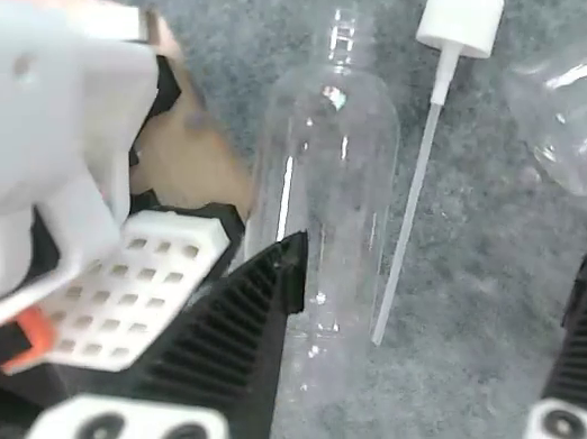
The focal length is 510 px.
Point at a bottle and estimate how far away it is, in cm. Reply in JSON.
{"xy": [327, 146], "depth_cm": 17.5}
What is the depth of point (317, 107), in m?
0.173
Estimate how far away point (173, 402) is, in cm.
8.0
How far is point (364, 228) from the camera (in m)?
0.183
